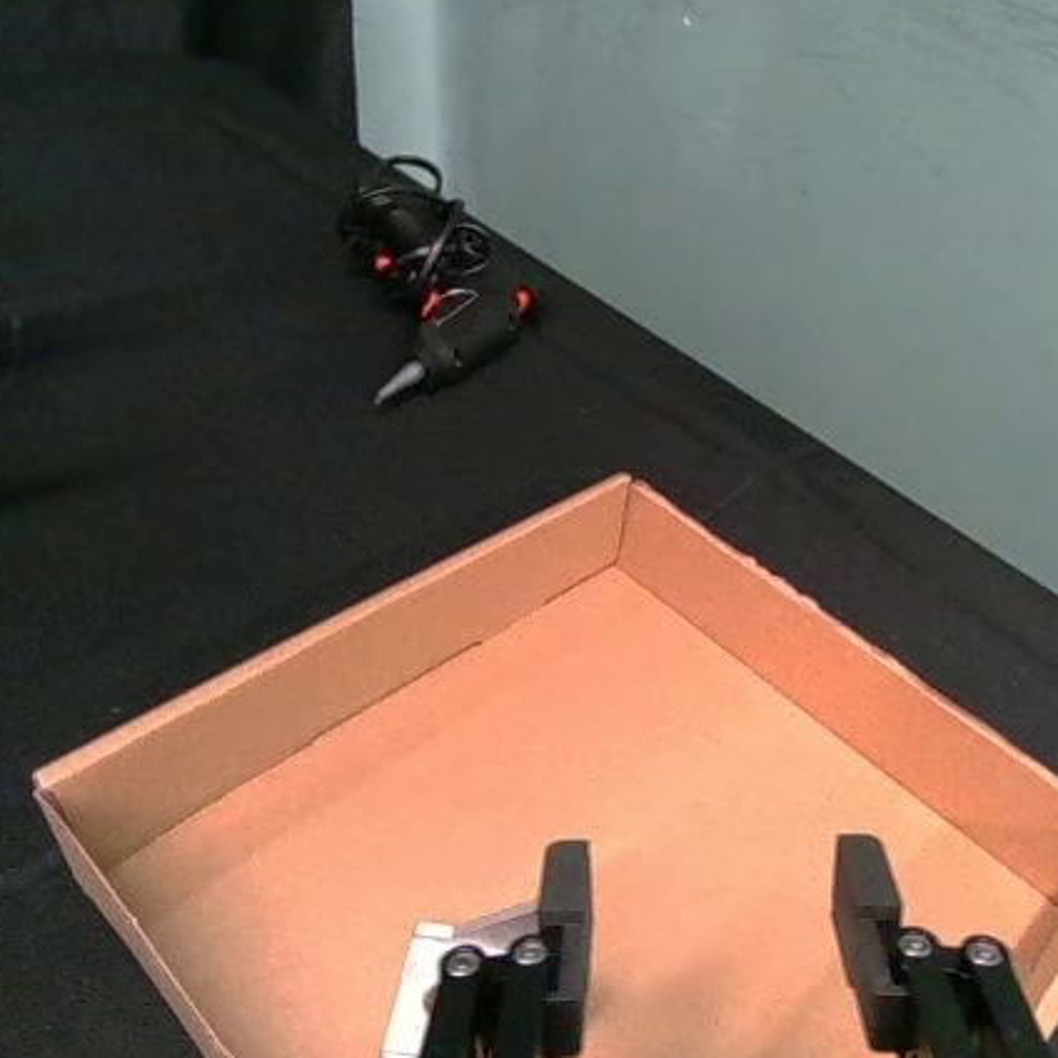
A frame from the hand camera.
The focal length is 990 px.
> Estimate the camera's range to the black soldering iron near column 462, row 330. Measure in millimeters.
439 mm.
